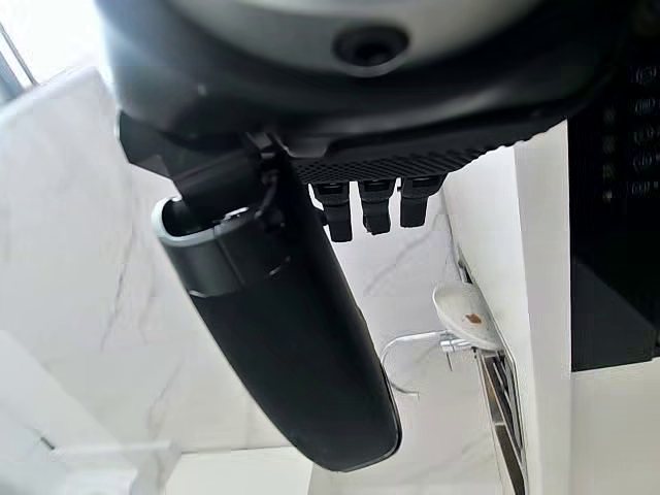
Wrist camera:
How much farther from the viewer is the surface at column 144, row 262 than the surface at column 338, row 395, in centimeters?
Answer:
about 91.6 cm
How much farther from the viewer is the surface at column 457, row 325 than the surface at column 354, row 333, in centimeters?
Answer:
about 49.2 cm
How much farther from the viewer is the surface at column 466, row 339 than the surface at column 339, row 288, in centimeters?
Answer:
about 47.6 cm
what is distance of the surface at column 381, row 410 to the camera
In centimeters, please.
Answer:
about 8.3 cm
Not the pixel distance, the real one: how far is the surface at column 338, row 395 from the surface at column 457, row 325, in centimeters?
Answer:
about 54.9 cm
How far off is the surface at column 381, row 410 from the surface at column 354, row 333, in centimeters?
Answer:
about 2.7 cm
